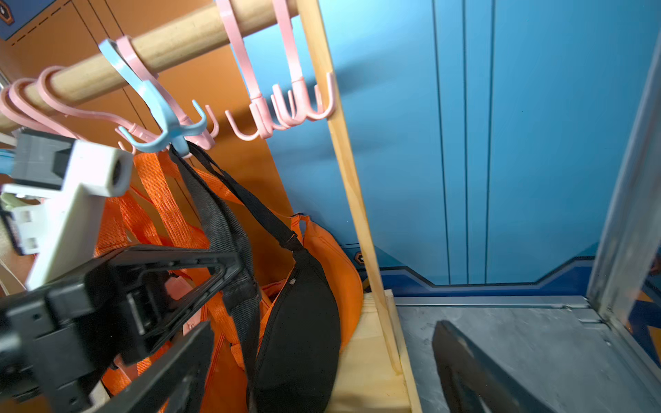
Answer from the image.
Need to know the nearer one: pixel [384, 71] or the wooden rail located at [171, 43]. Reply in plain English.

Out of pixel [384, 71] and the wooden rail located at [171, 43], closest to the camera is the wooden rail located at [171, 43].

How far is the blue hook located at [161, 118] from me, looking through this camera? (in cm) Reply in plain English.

The distance between the lens and the blue hook located at [161, 118] is 17.4 centimeters.

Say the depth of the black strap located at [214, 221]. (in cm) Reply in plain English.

From where the picture was taken, the black strap located at [214, 221] is about 19.4 centimeters away.

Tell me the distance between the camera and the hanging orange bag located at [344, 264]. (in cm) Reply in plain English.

The distance from the camera to the hanging orange bag located at [344, 264] is 50.4 centimeters.

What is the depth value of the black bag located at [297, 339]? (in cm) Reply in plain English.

From the lens, the black bag located at [297, 339] is about 43.8 centimeters away.

